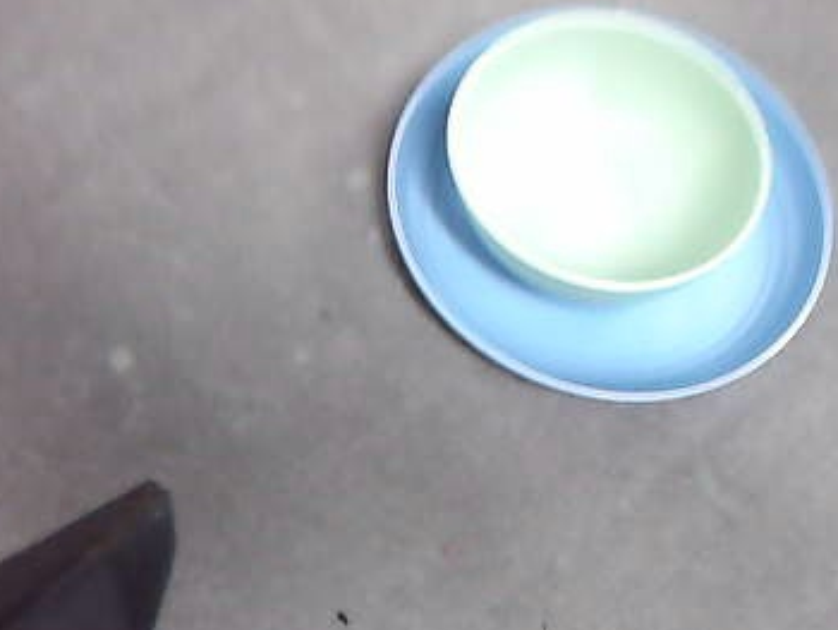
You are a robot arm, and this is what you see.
Work out how far left or right the plate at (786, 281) is from the claw. (Unit: centimetres) Round it. Return JSON. Positive means right.
Answer: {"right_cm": 9}
Determine if the end effector, advanced 80 cm along its pointing direction, would still be short of the plate. Return JSON.
Answer: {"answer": false}
gap between jaw tips and the bowl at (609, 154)? (Unit: centimetres) Round it. Return JSON.
Answer: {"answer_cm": 40}
